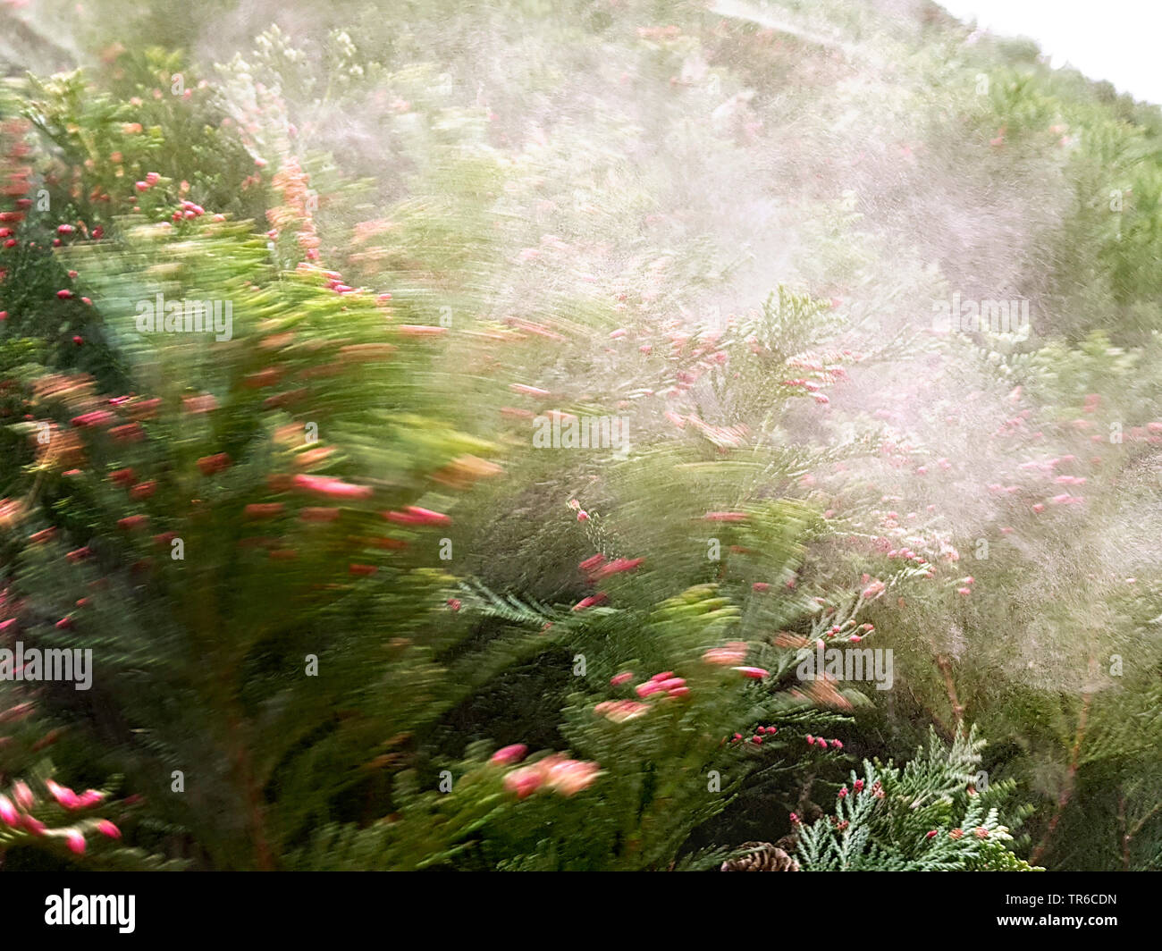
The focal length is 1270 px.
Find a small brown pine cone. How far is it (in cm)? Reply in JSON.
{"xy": [760, 859], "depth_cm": 21.1}
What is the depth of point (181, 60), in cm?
22.6
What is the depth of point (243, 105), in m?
0.220
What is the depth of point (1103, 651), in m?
0.234
